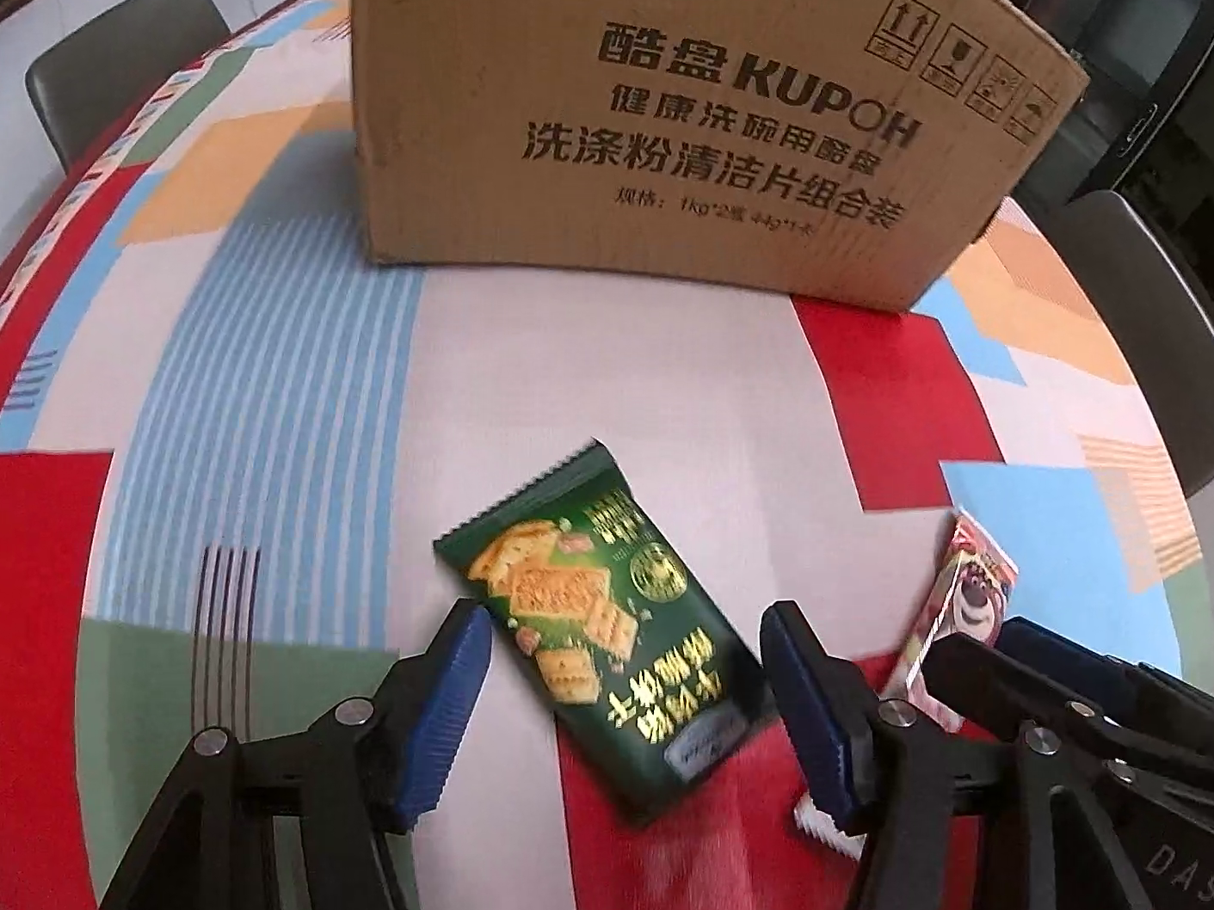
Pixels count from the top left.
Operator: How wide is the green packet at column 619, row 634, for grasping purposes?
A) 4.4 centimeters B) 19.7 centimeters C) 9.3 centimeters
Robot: A) 4.4 centimeters
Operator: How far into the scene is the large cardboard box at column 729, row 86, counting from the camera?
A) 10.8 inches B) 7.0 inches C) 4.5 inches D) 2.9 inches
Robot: C) 4.5 inches
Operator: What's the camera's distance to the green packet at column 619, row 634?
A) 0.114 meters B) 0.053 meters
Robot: A) 0.114 meters
